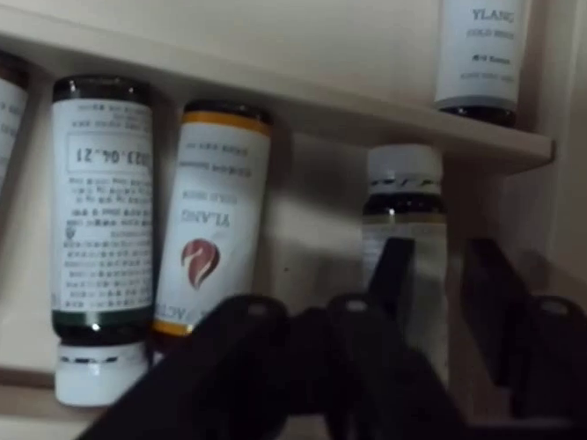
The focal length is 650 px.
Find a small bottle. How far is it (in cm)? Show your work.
Location: (226, 128)
Endpoints: (167, 224), (258, 237)
Apparent span = sqrt((258 - 167)^2 + (237 - 224)^2) = 92 px
Physical span ≈ 2.3 cm
Distance = focal length * physical span / apparent span = 650 * 2.3 / 92 = 16.2 cm
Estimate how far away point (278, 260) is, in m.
0.186
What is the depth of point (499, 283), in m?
0.143
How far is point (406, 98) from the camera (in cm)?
20.0
